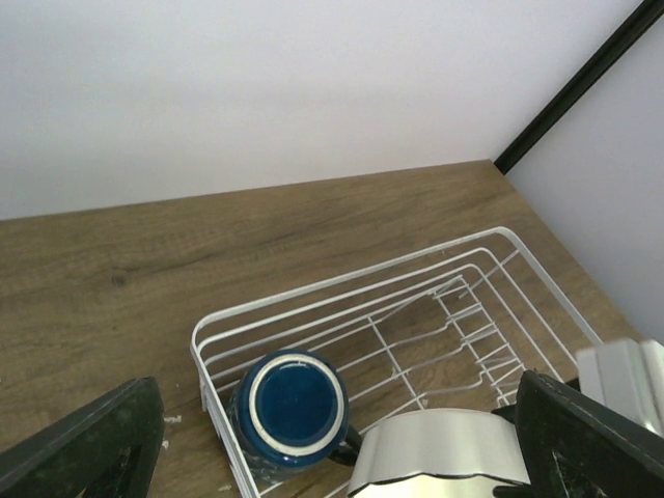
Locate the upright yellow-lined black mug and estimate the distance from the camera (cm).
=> can't see any upright yellow-lined black mug
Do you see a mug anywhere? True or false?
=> true
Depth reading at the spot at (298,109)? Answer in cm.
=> 45.6 cm
